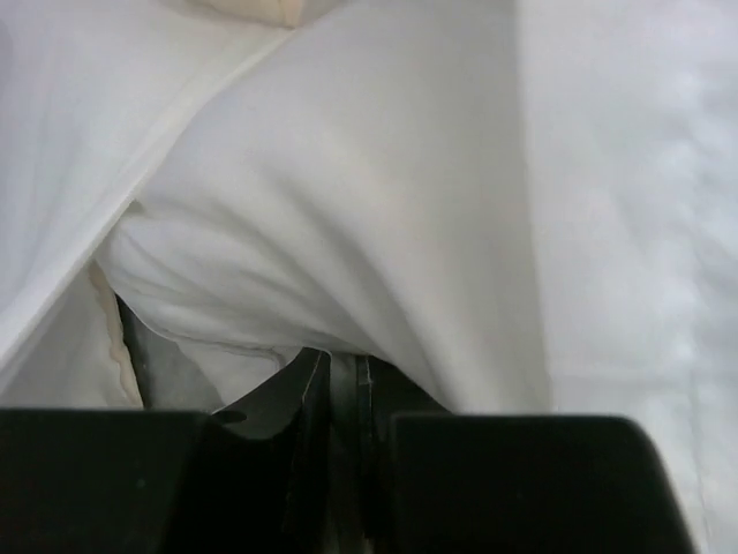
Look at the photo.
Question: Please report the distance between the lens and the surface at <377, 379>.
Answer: 97 millimetres

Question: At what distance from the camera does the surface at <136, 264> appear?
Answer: 116 millimetres

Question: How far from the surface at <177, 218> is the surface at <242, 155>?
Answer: 23 millimetres

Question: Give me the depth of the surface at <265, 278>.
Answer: 107 millimetres

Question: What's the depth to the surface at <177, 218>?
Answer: 112 millimetres

